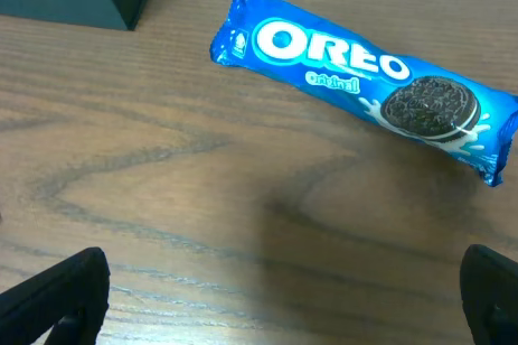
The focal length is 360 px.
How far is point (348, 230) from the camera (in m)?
0.201
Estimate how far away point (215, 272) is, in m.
0.192
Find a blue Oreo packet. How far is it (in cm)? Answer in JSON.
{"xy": [365, 75], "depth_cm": 19.3}
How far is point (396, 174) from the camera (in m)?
0.214
